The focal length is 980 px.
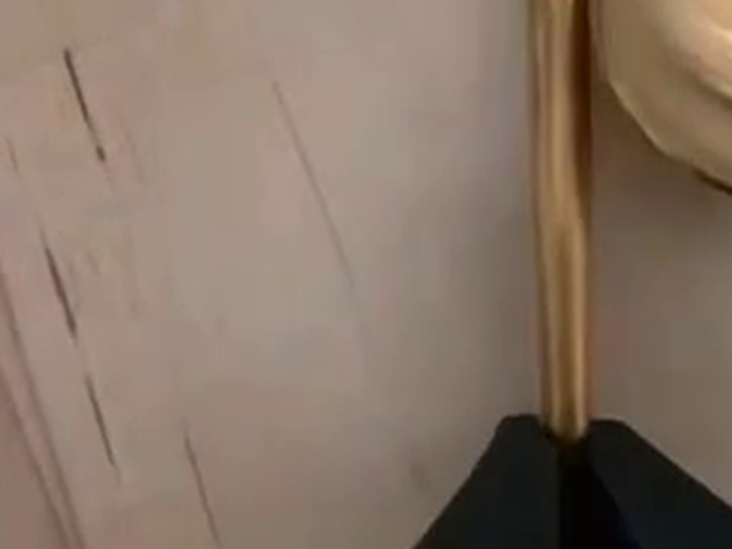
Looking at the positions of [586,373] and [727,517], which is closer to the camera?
[727,517]

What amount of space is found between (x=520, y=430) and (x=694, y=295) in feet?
0.083

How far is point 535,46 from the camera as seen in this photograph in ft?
0.353

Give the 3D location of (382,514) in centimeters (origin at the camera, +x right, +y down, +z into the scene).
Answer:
(0.2, 2.7, 11.1)

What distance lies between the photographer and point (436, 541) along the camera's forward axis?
75 mm

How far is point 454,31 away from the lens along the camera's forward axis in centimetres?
11.0

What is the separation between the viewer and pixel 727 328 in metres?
0.105

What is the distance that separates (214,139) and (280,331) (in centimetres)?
2.3

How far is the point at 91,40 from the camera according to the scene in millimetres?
117

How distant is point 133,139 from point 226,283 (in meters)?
0.020

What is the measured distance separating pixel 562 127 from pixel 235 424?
50mm

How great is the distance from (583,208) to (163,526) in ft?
0.198

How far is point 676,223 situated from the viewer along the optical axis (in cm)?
10.6

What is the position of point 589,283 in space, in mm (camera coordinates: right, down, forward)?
(25, 1, 107)

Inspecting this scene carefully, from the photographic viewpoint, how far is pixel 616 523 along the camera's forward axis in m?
0.083

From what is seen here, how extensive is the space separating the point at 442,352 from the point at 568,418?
1.6cm

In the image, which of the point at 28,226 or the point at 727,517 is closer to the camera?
the point at 727,517

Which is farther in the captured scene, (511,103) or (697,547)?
(511,103)

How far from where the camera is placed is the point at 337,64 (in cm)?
11.3

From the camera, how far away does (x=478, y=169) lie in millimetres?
110

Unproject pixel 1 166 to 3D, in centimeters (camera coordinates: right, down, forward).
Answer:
(-4.2, -1.2, 11.9)
